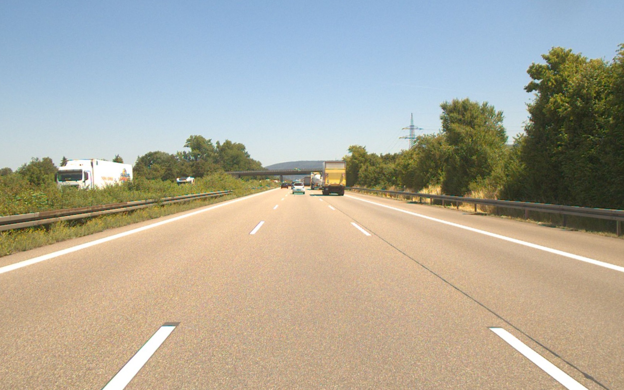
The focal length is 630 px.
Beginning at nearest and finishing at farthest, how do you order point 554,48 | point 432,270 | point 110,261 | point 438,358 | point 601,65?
point 438,358, point 432,270, point 110,261, point 601,65, point 554,48

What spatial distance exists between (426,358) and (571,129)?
26053 millimetres

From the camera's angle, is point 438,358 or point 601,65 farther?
point 601,65

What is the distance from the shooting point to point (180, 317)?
7.12 meters

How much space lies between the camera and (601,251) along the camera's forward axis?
1444 cm

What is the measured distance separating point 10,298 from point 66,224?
922cm

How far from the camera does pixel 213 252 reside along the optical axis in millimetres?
13632

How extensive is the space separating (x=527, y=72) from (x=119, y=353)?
98.9 feet

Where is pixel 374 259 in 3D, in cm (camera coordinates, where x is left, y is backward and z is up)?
(-127, -1267, -123)

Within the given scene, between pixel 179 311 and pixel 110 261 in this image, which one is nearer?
pixel 179 311

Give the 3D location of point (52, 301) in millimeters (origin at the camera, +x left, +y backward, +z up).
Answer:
(3290, -7963, -1292)

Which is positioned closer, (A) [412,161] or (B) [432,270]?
(B) [432,270]

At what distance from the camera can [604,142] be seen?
25970mm

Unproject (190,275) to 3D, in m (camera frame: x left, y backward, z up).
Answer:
(2.00, -10.27, -1.26)

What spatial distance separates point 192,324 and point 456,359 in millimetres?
2879

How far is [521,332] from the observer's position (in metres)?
6.51

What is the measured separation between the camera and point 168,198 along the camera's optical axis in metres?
30.8

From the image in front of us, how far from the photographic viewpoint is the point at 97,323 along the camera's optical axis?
678cm

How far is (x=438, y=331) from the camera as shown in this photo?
6551 millimetres

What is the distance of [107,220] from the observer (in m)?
20.1

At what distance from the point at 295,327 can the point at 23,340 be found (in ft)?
8.75

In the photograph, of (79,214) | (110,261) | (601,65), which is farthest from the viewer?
(601,65)

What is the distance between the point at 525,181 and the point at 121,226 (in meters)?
22.2
